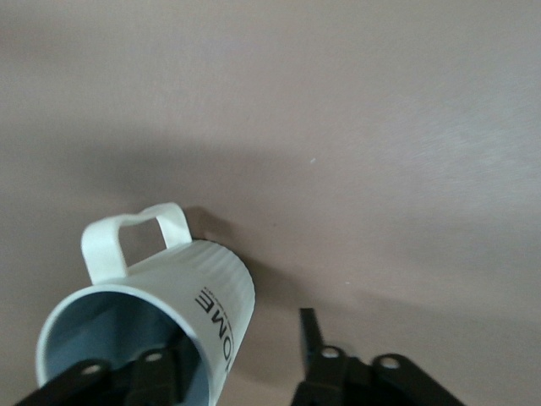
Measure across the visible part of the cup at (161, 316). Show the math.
Real span ≈ 7.5 cm
Endpoints: (89, 286), (238, 348)
Span in pixels = √((238 − 89)² + (348 − 286)²) = 161 px
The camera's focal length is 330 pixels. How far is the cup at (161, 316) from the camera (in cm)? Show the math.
Depth = focal length × real span ÷ span in pixels = 330 × 7.5 ÷ 161 = 15.4 cm
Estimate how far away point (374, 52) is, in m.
0.19
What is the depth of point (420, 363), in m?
0.21
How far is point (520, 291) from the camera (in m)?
0.20
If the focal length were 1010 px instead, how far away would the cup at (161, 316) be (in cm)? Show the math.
Depth = focal length × real span ÷ span in pixels = 1010 × 7.5 ÷ 161 = 47.0 cm
